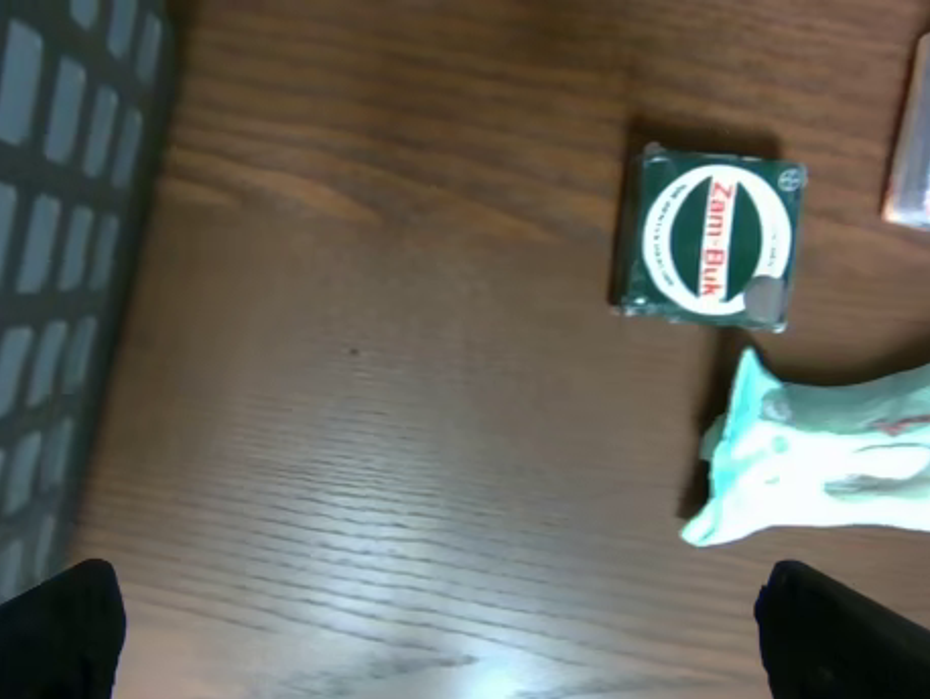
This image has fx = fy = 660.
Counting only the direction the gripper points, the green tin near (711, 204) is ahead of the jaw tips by 175 mm.
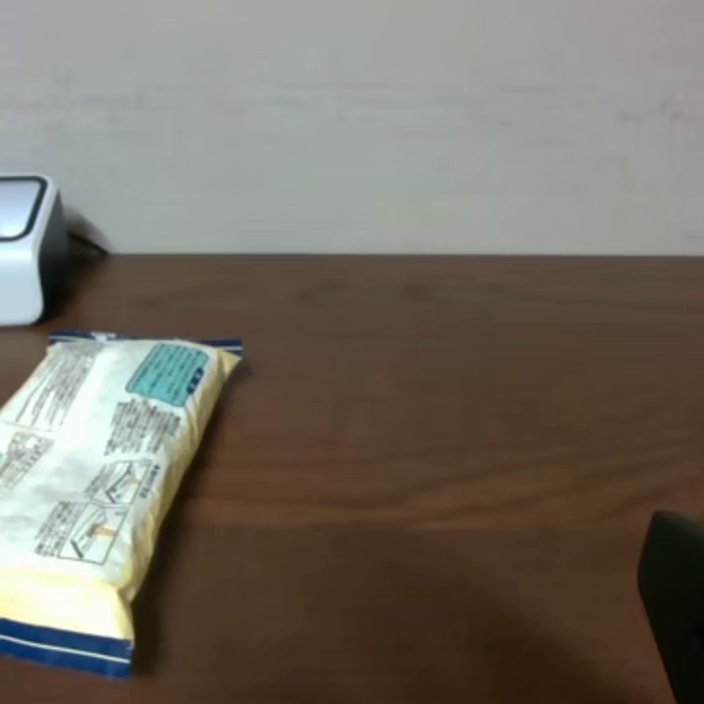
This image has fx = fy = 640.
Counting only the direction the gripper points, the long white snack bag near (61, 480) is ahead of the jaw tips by 168 mm.
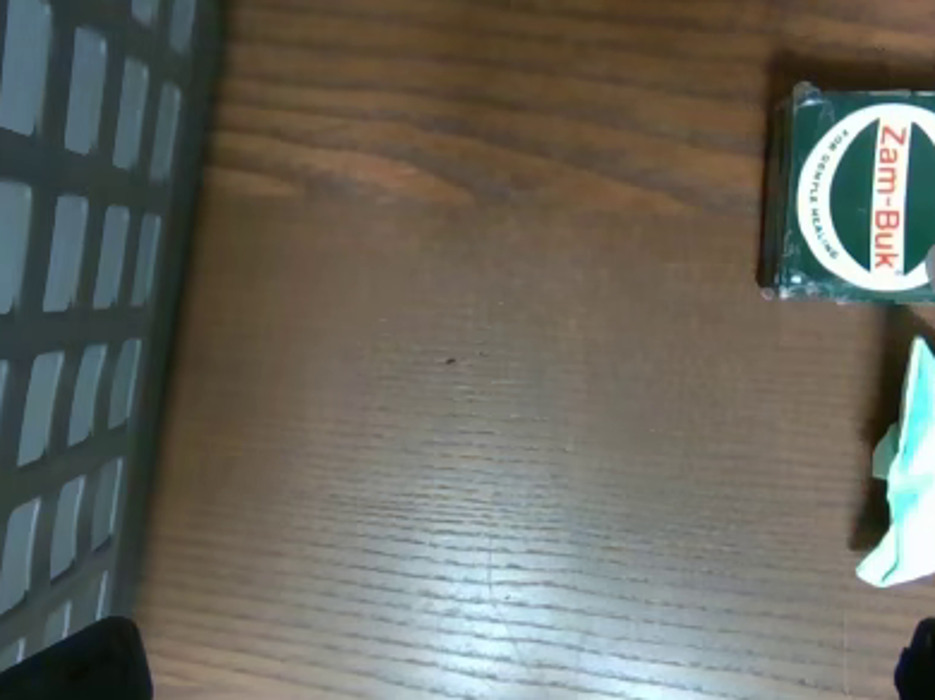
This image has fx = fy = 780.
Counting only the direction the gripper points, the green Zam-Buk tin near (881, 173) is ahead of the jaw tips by 166 mm.
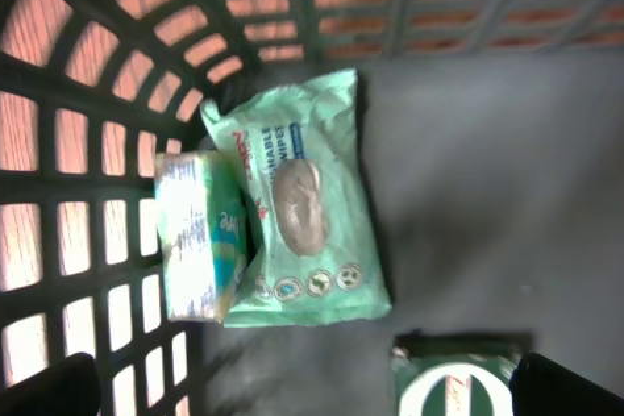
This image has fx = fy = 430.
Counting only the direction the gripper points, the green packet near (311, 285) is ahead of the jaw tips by 103 mm.
